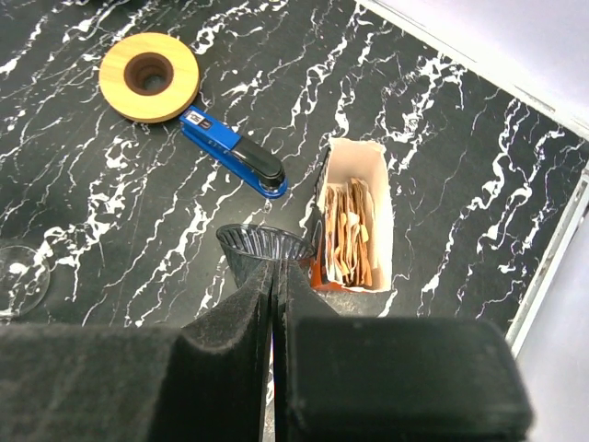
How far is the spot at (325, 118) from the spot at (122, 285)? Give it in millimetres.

328 mm

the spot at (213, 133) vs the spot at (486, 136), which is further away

the spot at (486, 136)

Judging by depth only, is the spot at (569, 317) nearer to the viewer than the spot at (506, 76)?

yes

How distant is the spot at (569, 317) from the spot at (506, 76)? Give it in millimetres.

336 mm

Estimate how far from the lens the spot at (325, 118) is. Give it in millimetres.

482 mm

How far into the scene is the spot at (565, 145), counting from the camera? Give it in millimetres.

501 mm

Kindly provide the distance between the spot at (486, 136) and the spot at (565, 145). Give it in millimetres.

116 mm

